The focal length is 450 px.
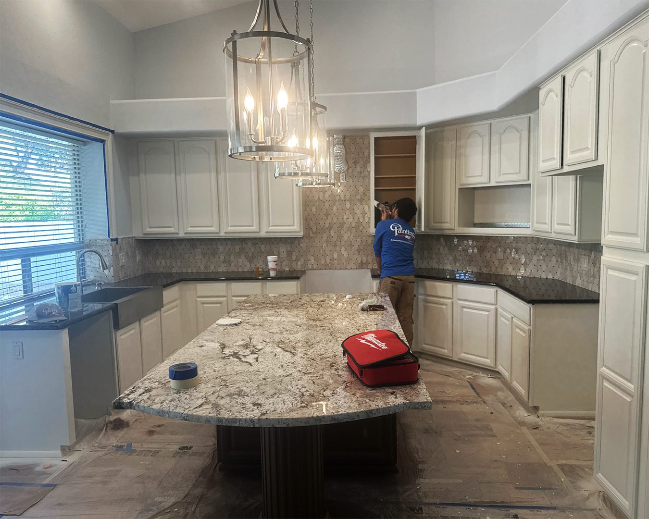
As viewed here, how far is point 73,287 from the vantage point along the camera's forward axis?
10.3ft

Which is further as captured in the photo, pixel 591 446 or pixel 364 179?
pixel 364 179

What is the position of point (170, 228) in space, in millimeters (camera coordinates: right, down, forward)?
(-1662, -340, 4879)

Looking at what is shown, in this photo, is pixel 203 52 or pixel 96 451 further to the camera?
pixel 203 52

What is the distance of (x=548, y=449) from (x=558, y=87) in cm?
231

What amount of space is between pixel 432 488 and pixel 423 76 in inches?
159

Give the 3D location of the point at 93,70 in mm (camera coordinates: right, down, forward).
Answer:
(-2099, -1715, 4109)

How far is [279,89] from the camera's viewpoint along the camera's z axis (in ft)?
4.86

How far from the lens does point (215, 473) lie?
8.61ft

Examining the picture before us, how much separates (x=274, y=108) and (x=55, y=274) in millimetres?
3082

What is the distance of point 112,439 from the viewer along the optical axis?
309 cm

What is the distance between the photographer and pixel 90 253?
13.7ft

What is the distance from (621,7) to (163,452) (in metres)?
3.47

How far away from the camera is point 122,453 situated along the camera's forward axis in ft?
9.50

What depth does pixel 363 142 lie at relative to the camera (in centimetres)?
496

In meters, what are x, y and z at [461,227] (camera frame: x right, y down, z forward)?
(1.37, -0.32, 4.52)

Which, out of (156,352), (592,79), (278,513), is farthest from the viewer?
(156,352)

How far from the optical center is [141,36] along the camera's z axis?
4910mm

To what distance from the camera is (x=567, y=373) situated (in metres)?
3.24

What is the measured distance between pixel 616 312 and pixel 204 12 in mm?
4794

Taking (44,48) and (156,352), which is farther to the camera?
(156,352)

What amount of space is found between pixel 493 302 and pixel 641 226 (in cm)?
209

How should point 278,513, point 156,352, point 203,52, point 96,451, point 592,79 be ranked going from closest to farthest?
1. point 278,513
2. point 592,79
3. point 96,451
4. point 156,352
5. point 203,52
